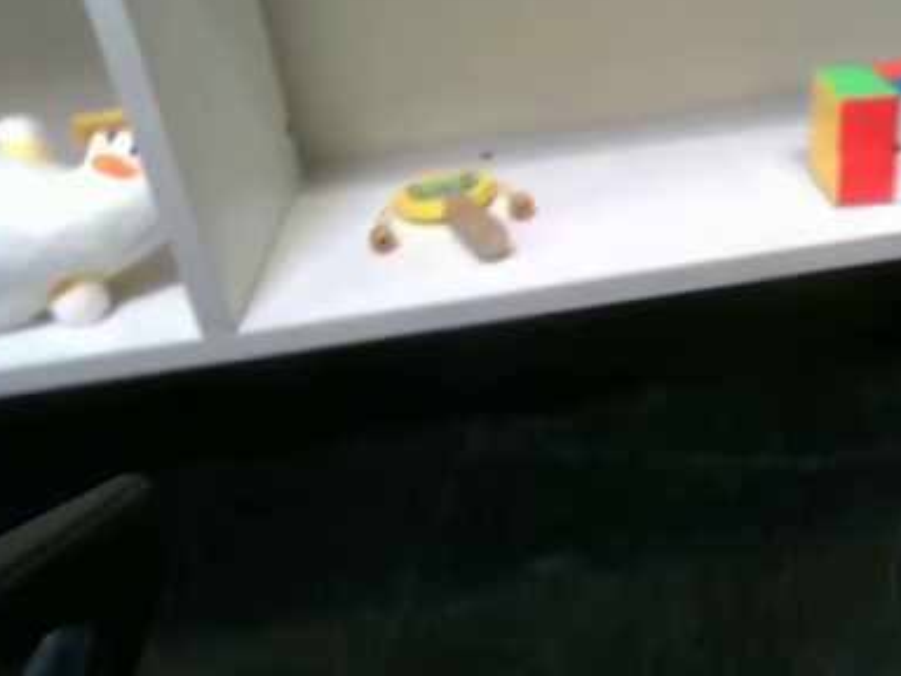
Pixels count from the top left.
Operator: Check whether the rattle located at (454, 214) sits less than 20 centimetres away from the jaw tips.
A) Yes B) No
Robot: B)
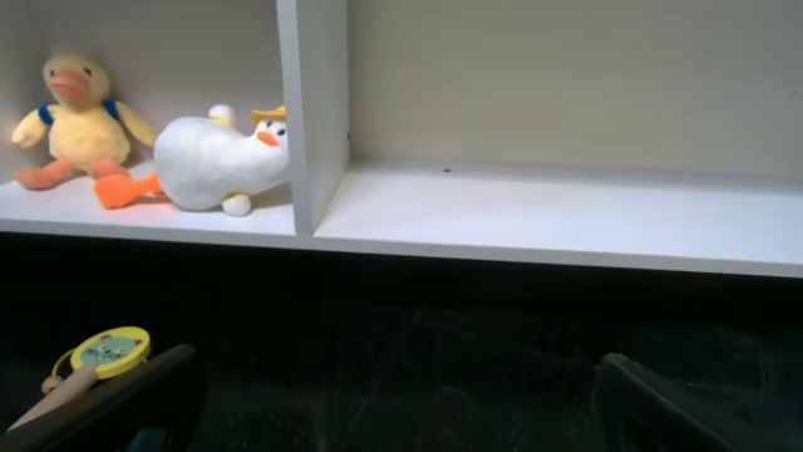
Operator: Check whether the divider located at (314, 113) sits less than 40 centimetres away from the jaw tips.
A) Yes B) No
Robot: A)
